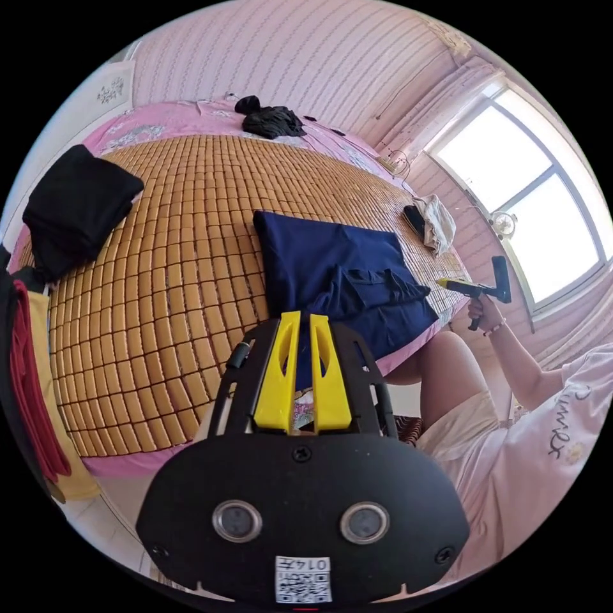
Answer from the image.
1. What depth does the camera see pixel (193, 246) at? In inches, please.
It's about 9.3 inches away.
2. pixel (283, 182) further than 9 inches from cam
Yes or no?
yes
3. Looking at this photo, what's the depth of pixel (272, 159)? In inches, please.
17.2 inches, roughly.
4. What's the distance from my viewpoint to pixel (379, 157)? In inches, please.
Somewhere near 41.6 inches.
